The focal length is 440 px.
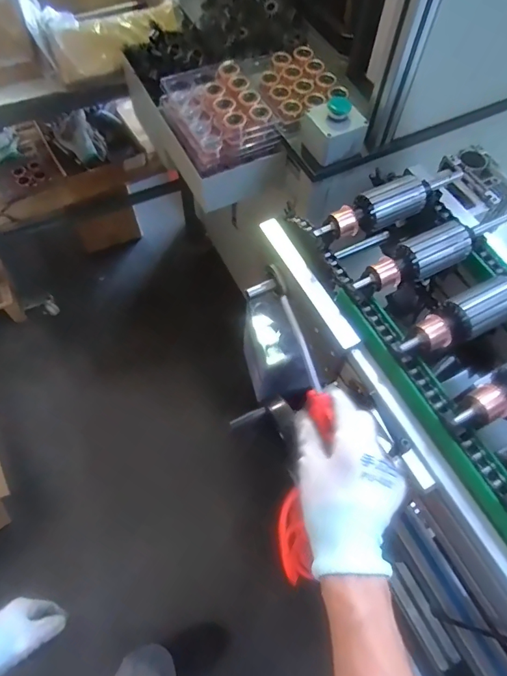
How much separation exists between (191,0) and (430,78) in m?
0.615

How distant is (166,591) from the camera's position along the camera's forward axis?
1.226m

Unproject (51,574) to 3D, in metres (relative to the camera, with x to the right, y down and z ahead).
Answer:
(-0.562, 0.660, 1.214)

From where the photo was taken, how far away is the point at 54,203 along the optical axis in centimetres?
127.7

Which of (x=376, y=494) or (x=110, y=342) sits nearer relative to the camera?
(x=376, y=494)

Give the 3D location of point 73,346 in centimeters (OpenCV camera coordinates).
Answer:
(-63.2, 3.1, 152.7)

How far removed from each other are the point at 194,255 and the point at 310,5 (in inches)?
34.15

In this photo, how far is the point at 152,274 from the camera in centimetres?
161.8

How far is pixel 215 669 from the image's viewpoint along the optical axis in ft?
3.616

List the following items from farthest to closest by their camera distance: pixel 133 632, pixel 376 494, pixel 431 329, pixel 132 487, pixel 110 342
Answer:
1. pixel 110 342
2. pixel 132 487
3. pixel 133 632
4. pixel 431 329
5. pixel 376 494

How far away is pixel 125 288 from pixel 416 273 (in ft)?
4.162

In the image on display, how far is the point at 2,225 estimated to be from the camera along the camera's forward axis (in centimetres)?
123.4

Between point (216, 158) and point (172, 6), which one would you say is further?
point (172, 6)

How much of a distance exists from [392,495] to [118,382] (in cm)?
124.5

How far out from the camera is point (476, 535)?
0.471m

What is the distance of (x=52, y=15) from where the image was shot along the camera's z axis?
0.895 metres

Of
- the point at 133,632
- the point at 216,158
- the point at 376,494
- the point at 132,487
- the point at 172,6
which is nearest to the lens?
the point at 376,494

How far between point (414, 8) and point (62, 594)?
1.494 meters

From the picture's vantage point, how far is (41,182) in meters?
1.279

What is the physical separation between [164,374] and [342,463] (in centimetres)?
117.2

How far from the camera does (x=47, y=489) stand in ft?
4.401

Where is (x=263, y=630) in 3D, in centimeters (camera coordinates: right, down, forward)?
(2.6, 75.6, 112.8)

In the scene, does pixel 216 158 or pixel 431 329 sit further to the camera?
pixel 216 158
